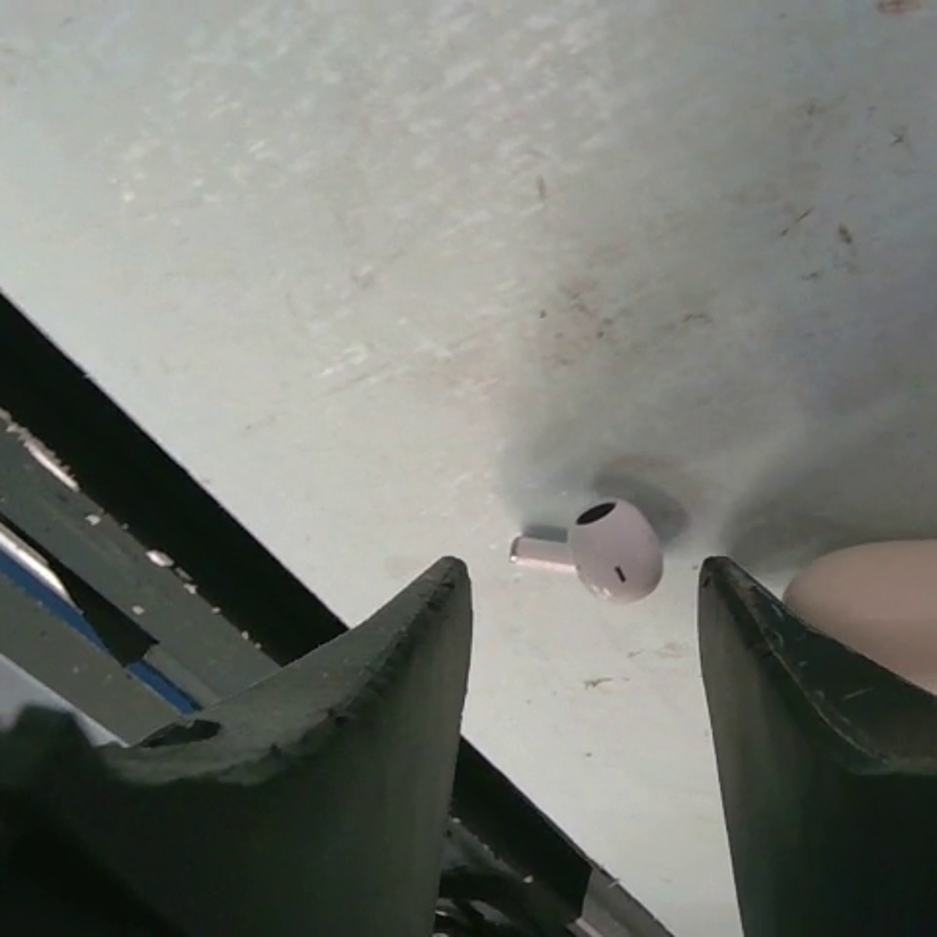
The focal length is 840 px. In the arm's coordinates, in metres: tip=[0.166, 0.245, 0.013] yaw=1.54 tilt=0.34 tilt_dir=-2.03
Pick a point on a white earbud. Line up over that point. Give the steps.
White earbud: pixel (610, 551)
Where the gripper would land: (580, 570)
Gap right in the image ≈ 0.006 m
Gap up in the image ≈ 0.006 m
Image right, in the arm's axes = (cos(yaw), sin(yaw)) = (cos(1.54), sin(1.54)) = (0.031, 1.000)
Image up, in the arm's axes = (-sin(yaw), cos(yaw)) = (-1.000, 0.031)
Move = gap right × image right + gap up × image up = 0.006 × (0.031, 1.000) + 0.006 × (-1.000, 0.031) = (-0.006, 0.006) m
Target = tip + move = (0.166, 0.245) + (-0.006, 0.006) = (0.160, 0.251) m
Length of the move = √((-0.006)² + 0.006²) = 0.008 m
Lined up before moving (within 0.02 m)? 0.008 < 0.02, so yes
